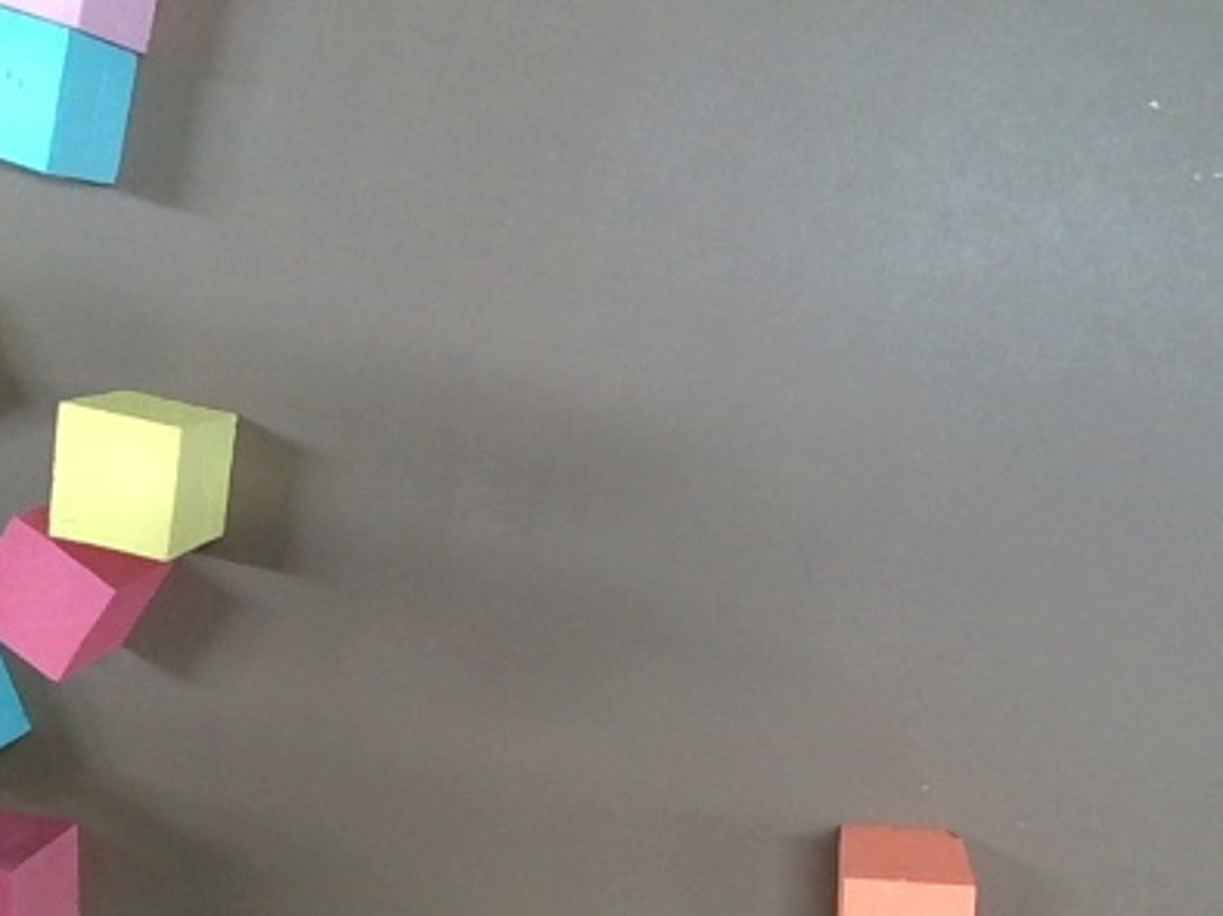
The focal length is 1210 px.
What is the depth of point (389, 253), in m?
0.566
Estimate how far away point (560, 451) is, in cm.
57.8
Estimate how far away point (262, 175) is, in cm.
56.5
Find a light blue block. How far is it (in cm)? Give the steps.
Pixel: (29, 91)
Opposite edges: (5, 161), (49, 22)
Size in pixels = √((49 - 5)² + (161 - 22)²) = 146 px
True size ≈ 6.1 cm
Distance from the camera = focal length × true size / size in pixels = 1210 × 6.1 / 146 = 50.6 cm
